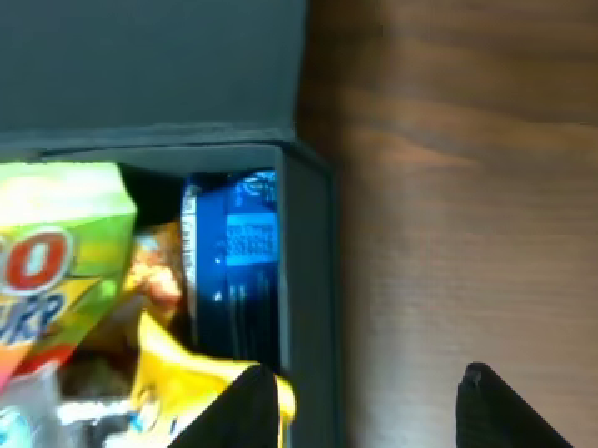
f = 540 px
Query: Dragging a cursor across the photo from the left edge to the right edge, which would it pass first, the blue snack packet at pixel 230,248 or the lid at pixel 50,24?
Result: the lid
Query: If paper is unrolled rightward across the image from beyond both, which of the lid at pixel 50,24 or the blue snack packet at pixel 230,248 vanishes under it second?
Result: the blue snack packet
